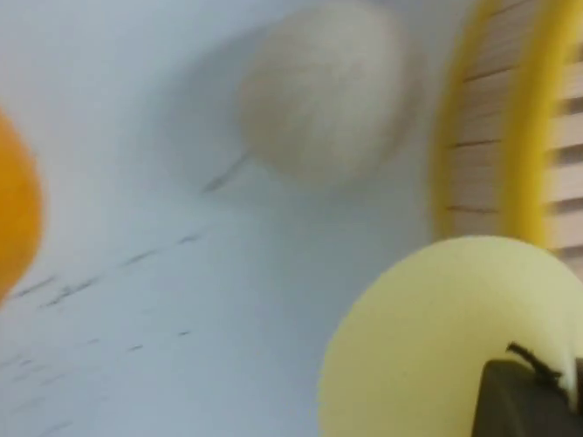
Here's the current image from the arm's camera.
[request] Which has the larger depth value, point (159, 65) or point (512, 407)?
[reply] point (159, 65)
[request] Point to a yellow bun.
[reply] (427, 371)
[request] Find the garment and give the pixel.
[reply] no garment in view
